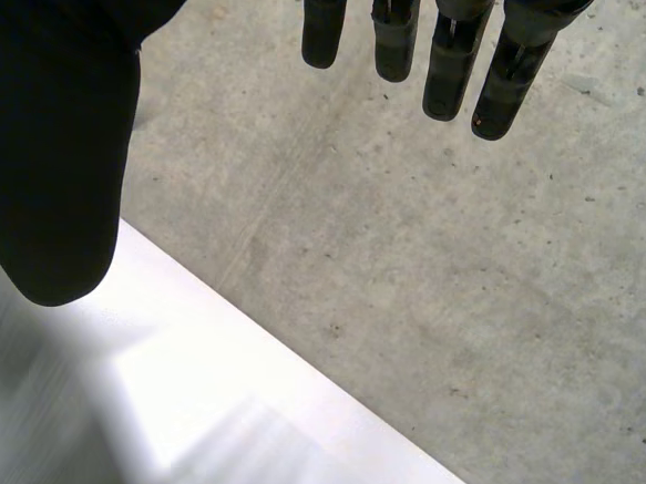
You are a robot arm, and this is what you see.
Operator: Estimate the distance between the camera and the point at (482, 65). Answer in cm.
Robot: I'd estimate 63.7cm.
Operator: In this picture, how far from the camera is the point at (363, 279)? Answer in cm.
Robot: Its depth is about 70.3cm.
Operator: I'm wondering how far the point at (482, 65) is from the point at (366, 14). Answer in cm.
Robot: I get 19.5cm.
